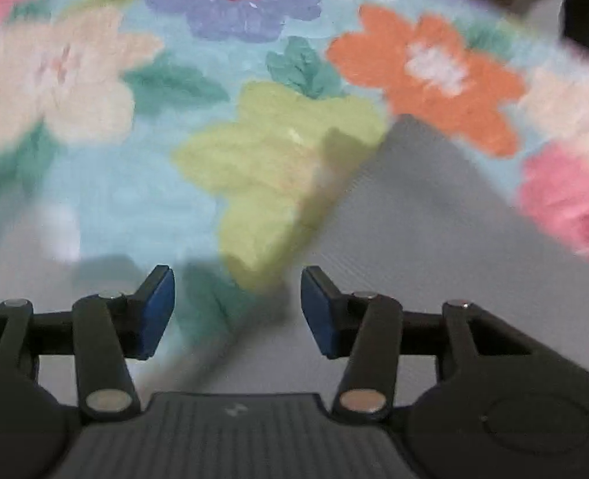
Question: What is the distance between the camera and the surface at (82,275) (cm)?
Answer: 18 cm.

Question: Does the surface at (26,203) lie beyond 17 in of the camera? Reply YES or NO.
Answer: NO.

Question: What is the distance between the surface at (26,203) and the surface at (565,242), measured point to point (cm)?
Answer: 32 cm.

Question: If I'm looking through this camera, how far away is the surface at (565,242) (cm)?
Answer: 24 cm.

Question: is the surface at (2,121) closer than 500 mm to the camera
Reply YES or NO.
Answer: YES.

